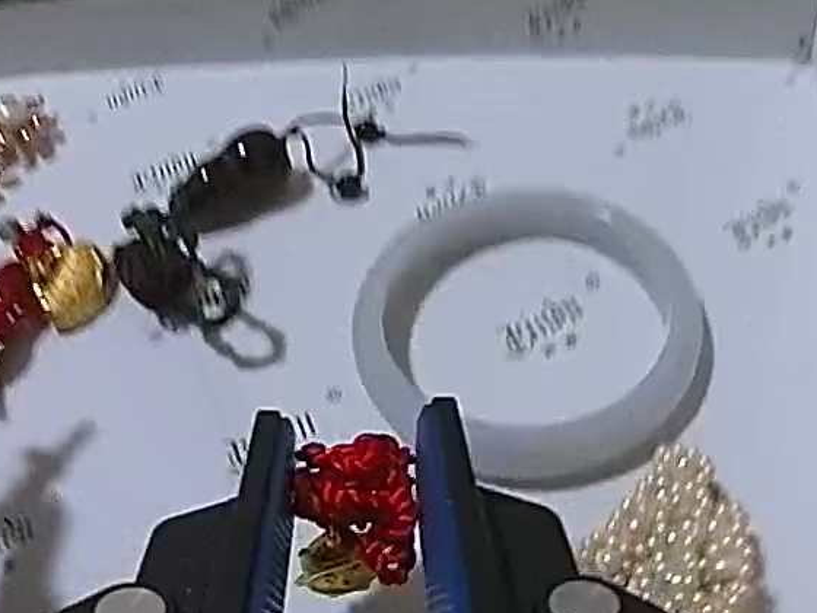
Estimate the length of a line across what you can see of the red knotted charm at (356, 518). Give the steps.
Real size: about 1.7 cm
Endpoints: (350, 439), (361, 566)
Size in the image = sqrt((361 - 350)^2 + (566 - 439)^2) = 127 px
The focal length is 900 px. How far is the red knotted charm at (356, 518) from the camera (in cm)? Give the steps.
Depth = focal length * real size / size in the image = 900 * 1.7 / 127 = 12.0 cm
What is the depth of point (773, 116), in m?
0.211
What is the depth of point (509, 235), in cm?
19.2
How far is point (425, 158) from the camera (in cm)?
21.8
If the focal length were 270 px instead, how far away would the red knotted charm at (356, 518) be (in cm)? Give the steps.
Depth = focal length * real size / size in the image = 270 * 1.7 / 127 = 3.6 cm
